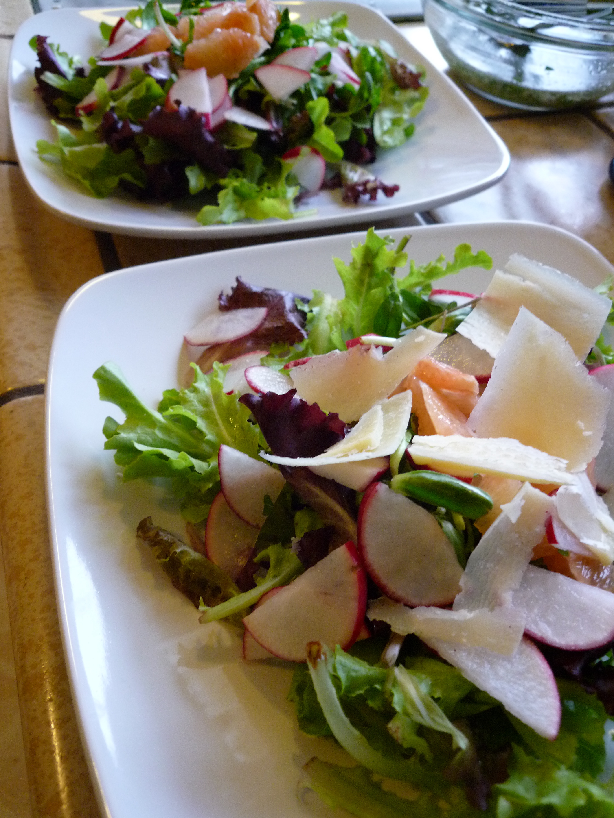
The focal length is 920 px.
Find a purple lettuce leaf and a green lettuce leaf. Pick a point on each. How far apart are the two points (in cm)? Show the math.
Purple lettuce leaf: pixel (294, 425), depth ≈ 27.3 cm
Green lettuce leaf: pixel (178, 434), depth ≈ 29.3 cm
Offset in the image plane ≈ 3.8 cm
Depth offset = 29.3 − 27.3 = 2.0 cm
Distance = √(offset in the image plane² + depth offset²) = √(3.8² + 2.0²) = 4.3 cm
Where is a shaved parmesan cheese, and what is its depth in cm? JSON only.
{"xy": [543, 396], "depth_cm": 27.6}
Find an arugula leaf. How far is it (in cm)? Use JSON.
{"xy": [444, 268], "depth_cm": 35.9}
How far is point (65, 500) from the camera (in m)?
0.271
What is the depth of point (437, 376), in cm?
29.4
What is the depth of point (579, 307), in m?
0.304
